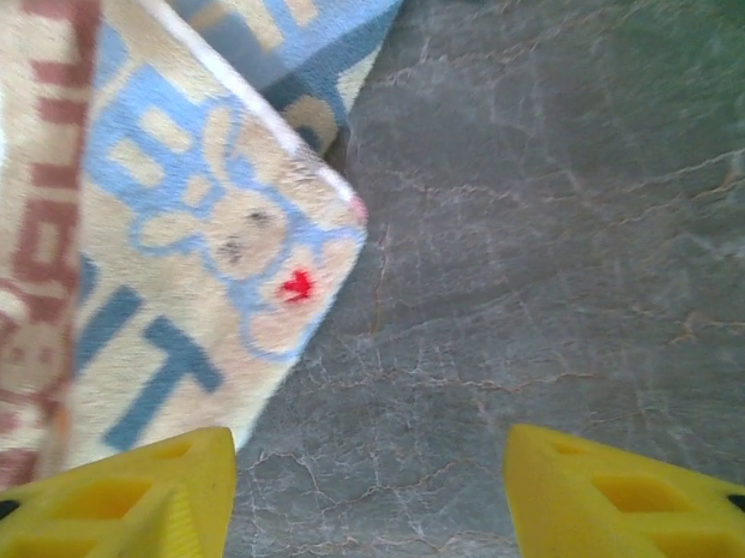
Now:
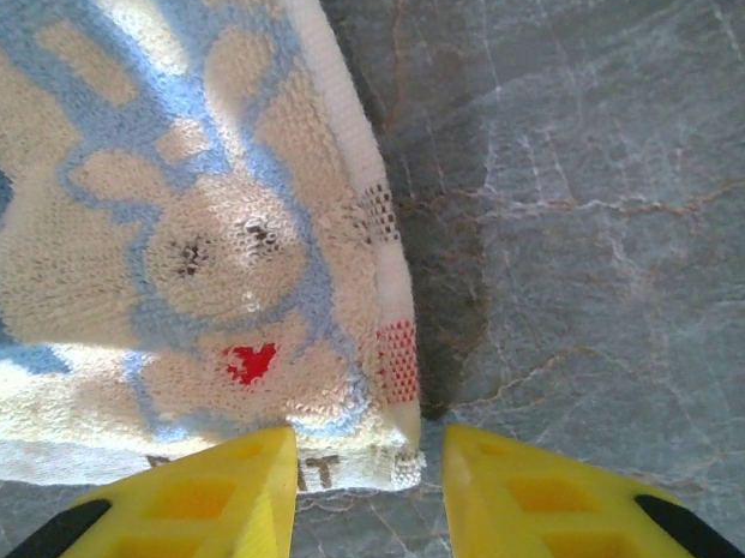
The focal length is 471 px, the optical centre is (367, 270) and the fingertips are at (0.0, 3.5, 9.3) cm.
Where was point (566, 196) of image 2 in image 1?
[456, 377]
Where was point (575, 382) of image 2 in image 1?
[460, 478]
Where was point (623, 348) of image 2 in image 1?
[484, 460]
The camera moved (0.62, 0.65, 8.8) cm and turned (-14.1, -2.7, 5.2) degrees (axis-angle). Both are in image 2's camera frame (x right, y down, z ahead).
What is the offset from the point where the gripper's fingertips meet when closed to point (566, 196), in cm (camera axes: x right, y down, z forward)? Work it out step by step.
Same point in image 1: (456, 377)
Lens distortion: small
Without the rotation = (456, 377) rotated by (14.1, 2.7, -5.2) degrees = (481, 251)
Disparity in x = 481 - 566 = -85 px
Pixels from centre = 481 - 367 = 114 px
Depth = (focal length · move right - pixels from centre · move ahead) / disparity = (471 · 0.62 - 114 · 8.8) / (-85) = (292.02 - 1003.2) / (-85) = -711.18 / (-85) = 8.4 cm
Right of the camera = (x - centre x) · depth / focal length = (566 - 367) · 8.4 / 471 = 3.5 cm
Down from the camera = (y - centre y) · depth / focal length = (196 - 270) · 8.4 / 471 = -1.3 cm
From the fingertips = (right, down, depth) - fingertips = (3.5, -1.3, 8.4) - (0.0, 3.5, 9.3) = (3.5, -4.8, -0.9) cm
Between the fingers? no
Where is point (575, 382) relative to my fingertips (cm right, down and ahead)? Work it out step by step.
Same point in image 1: (460, 478)
Lens distortion: small
Without the rotation = (460, 478) rotated by (14.1, 2.7, -5.2) degrees = (488, 343)
Disparity in x = 488 - 575 = -87 px
Pixels from centre = 488 - 367 = 121 px
Depth = (focal length · move right - pixels from centre · move ahead) / disparity = (471 · 0.62 - 121 · 8.8) / (-87) = (292.02 - 1064.8) / (-87) = -772.78 / (-87) = 8.9 cm
Right of the camera = (x - centre x) · depth / focal length = (575 - 367) · 8.9 / 471 = 3.9 cm
Down from the camera = (y - centre y) · depth / focal length = (382 - 270) · 8.9 / 471 = 2.1 cm
From the fingertips = (right, down, depth) - fingertips = (3.9, 2.1, 8.9) - (0.0, 3.5, 9.3) = (3.9, -1.4, -0.4) cm
Between the fingers? maybe
